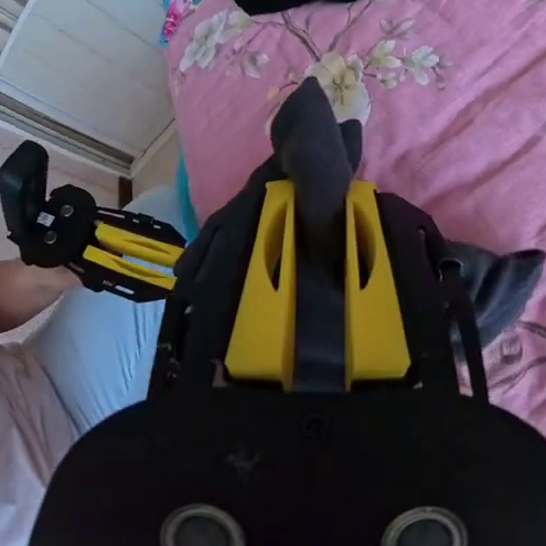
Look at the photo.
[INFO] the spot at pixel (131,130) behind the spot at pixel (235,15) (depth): 1.048 metres
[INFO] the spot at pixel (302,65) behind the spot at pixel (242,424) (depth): 0.203 metres
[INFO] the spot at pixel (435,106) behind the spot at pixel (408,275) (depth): 0.107 metres
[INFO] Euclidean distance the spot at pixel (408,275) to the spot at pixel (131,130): 1.662 metres
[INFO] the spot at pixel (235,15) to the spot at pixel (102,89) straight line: 1.142 metres
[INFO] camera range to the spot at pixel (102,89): 1.109 metres
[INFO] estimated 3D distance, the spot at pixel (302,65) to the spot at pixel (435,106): 0.149 metres
